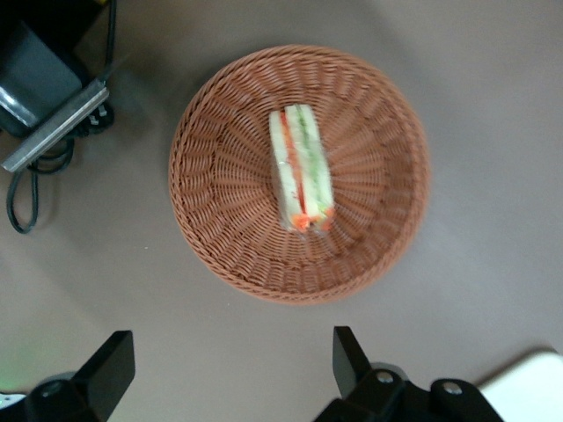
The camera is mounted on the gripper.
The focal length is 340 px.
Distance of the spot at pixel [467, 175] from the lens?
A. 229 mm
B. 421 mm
B. 421 mm
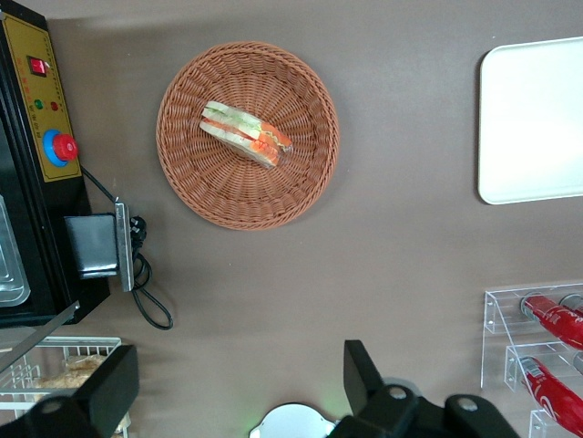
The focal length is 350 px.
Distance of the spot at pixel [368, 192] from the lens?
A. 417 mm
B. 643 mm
B. 643 mm
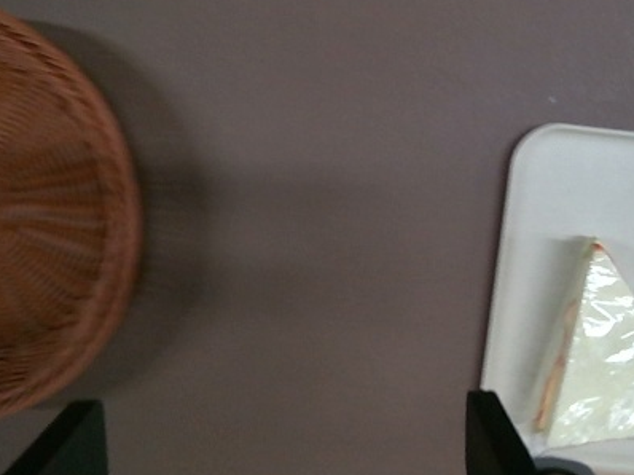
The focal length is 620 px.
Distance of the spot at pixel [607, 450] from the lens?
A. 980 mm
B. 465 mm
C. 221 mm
B. 465 mm
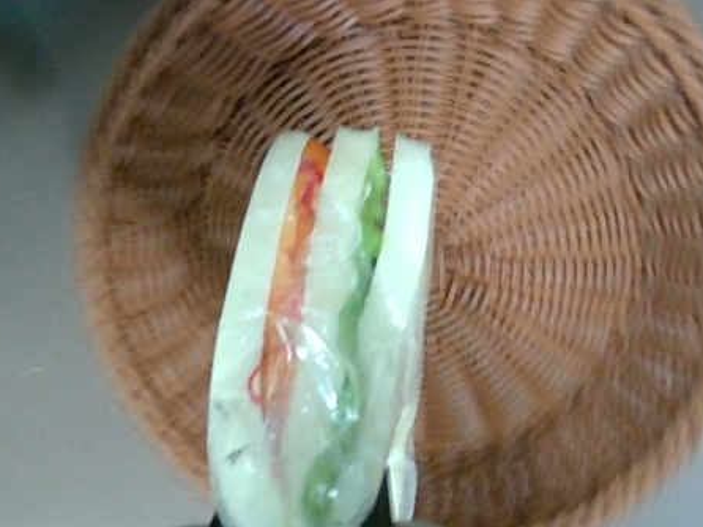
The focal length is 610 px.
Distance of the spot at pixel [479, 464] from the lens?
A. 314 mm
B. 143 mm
A. 314 mm
